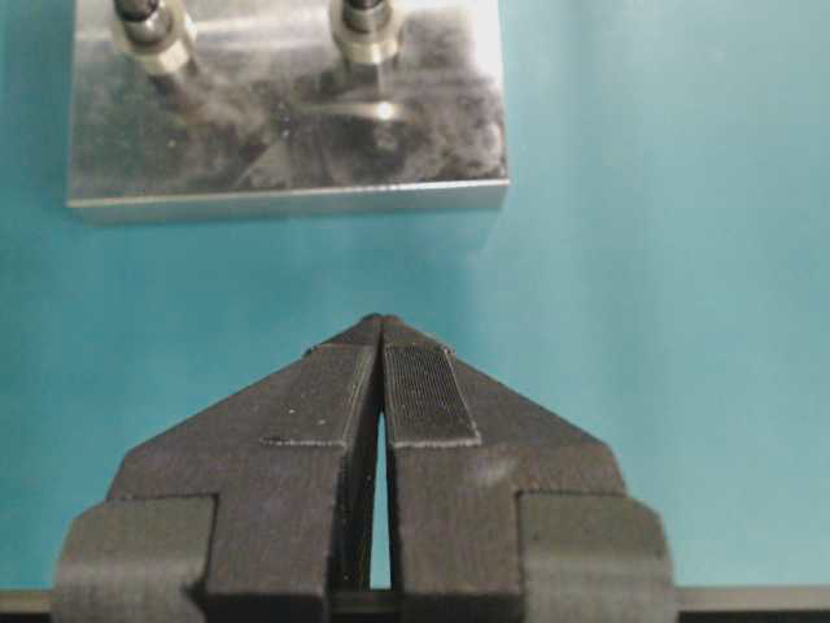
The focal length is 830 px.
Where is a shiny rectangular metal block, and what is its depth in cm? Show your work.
Location: (278, 126)
Endpoints: (71, 111), (503, 111)
Size in pixels = 503 − 71 = 432 px
True size ≈ 14.7 cm
Depth = focal length × true size / size in pixels = 830 × 14.7 / 432 = 28.2 cm
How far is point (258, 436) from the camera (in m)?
0.093
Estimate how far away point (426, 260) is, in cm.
29.0
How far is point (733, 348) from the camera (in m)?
0.281
